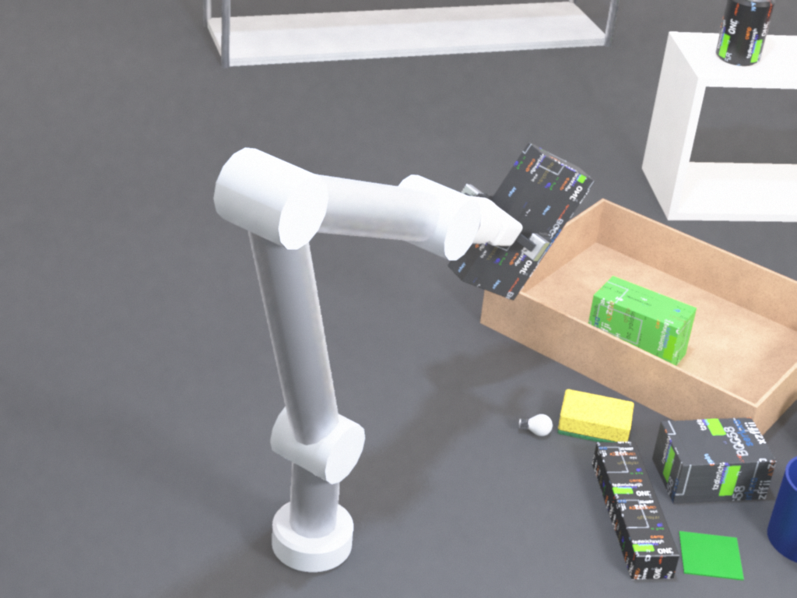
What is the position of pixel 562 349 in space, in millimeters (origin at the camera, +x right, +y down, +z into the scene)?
(215, 66, 1806)

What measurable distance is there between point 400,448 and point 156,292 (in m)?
0.45

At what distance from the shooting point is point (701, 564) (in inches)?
59.97

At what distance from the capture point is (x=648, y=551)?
58.45 inches

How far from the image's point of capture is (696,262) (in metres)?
1.98

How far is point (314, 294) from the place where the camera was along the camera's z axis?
1250 mm

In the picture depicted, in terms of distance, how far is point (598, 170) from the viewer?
2274 millimetres

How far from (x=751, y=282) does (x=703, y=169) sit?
0.40m

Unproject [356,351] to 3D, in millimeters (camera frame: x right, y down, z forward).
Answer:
(-56, 69, 1805)

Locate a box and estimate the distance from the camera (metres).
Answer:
[713,460], 1.582 metres

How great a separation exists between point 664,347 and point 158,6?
1376 millimetres

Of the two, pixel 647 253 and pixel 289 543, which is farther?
pixel 647 253

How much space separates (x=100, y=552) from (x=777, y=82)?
1.20 m

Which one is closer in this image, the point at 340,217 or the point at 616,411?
the point at 340,217

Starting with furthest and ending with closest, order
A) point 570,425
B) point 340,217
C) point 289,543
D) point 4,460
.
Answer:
point 570,425, point 4,460, point 289,543, point 340,217

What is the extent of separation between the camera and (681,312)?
1.79 m

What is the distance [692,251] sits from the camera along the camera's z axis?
197.4 cm

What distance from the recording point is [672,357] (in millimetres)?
1791
